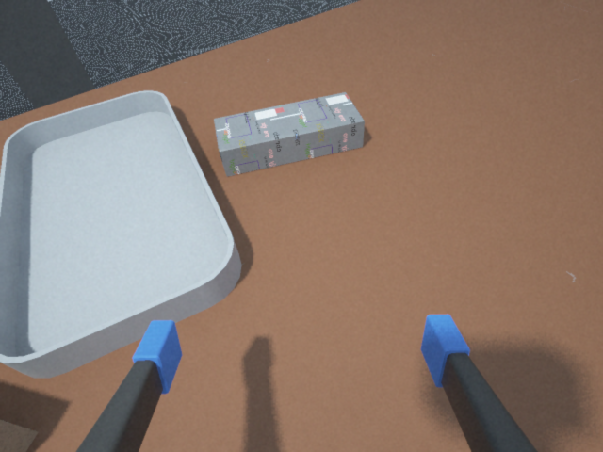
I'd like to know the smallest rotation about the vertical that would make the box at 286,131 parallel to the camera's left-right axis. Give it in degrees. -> 14°
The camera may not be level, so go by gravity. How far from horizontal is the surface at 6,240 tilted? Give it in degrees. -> 90°
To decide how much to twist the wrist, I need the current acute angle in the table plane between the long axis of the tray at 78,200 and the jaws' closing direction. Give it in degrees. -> 65°
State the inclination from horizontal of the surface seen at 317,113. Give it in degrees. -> 0°
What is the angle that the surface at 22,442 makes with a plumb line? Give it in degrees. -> 0°
